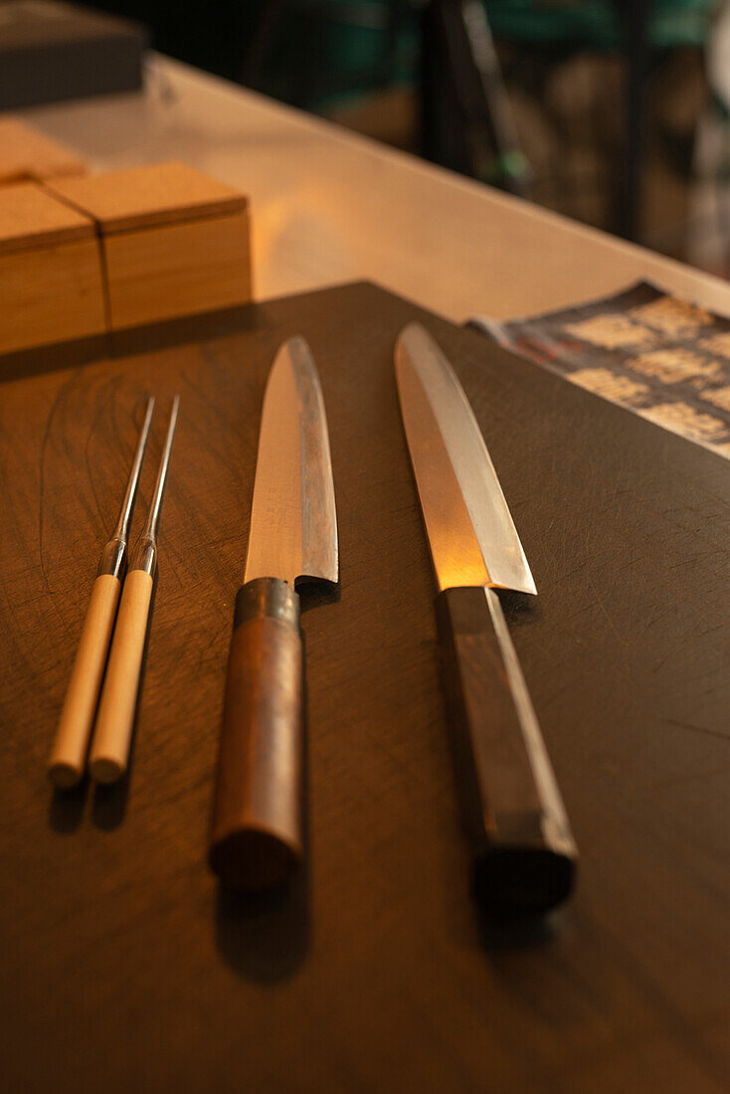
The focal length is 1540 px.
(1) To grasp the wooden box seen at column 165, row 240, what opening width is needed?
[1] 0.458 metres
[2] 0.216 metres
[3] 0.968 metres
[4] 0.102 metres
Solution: 4
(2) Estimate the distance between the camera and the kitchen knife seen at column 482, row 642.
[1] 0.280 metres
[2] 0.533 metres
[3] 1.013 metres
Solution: 2
